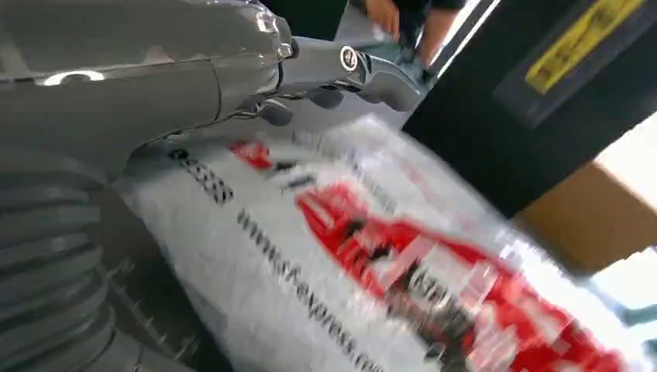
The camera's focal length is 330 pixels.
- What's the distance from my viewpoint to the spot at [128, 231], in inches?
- 6.9 inches.
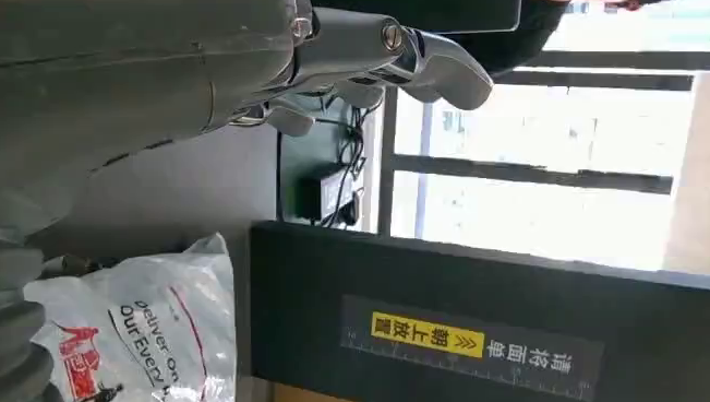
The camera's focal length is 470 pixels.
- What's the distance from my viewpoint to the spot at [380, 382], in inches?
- 14.3 inches.
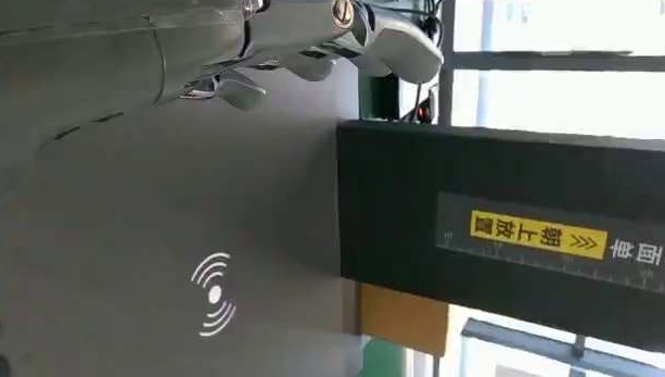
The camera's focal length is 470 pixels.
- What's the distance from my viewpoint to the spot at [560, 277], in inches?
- 12.5 inches.
